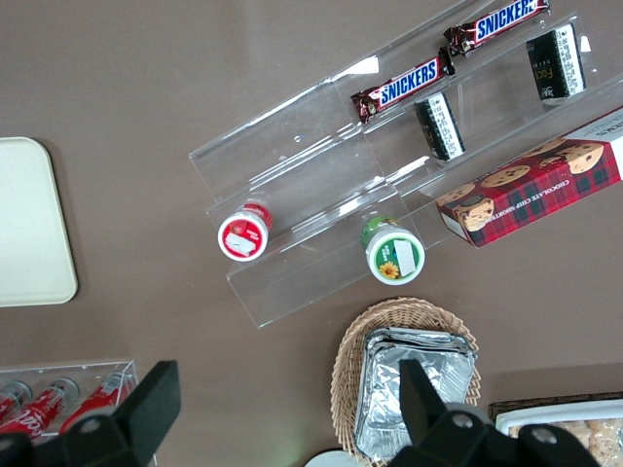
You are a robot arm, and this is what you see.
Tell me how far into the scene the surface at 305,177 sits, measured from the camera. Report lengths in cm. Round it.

56 cm.

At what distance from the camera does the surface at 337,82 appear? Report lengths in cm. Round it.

53 cm.

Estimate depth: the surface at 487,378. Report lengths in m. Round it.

0.65 m.

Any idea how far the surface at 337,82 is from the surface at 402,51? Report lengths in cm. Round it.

10 cm.

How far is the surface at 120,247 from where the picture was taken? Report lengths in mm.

595 mm.

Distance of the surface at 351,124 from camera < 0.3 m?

No.

